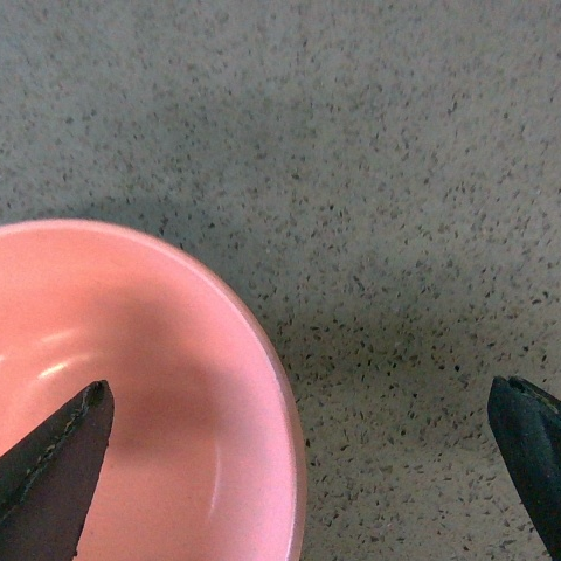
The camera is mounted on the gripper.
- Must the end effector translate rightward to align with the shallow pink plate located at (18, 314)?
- No.
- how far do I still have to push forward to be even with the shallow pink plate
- 51 mm.
